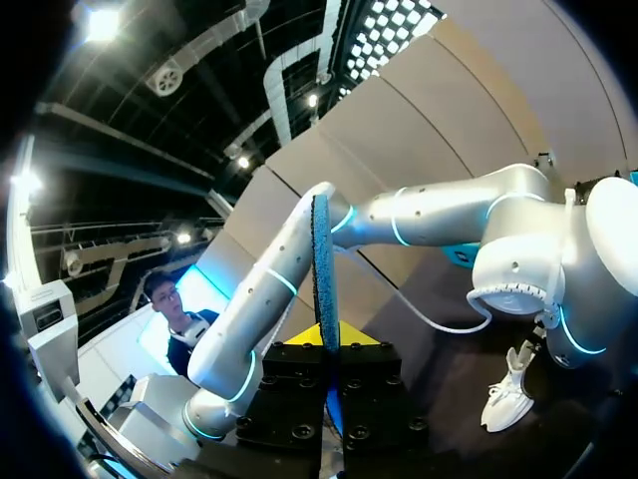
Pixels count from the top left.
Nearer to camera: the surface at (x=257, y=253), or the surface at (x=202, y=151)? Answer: The surface at (x=257, y=253)
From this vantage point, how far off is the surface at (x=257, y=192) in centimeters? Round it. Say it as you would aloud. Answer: One hundred sixty-six centimetres
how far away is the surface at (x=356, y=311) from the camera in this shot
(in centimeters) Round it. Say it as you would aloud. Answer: One hundred ninety-eight centimetres
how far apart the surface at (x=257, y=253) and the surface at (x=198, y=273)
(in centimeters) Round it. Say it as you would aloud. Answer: Sixty-one centimetres
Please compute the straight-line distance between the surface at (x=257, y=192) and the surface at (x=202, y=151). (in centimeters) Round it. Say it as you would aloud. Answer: Four hundred ninety-seven centimetres
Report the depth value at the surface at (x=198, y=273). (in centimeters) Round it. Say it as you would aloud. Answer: One hundred sixty-two centimetres
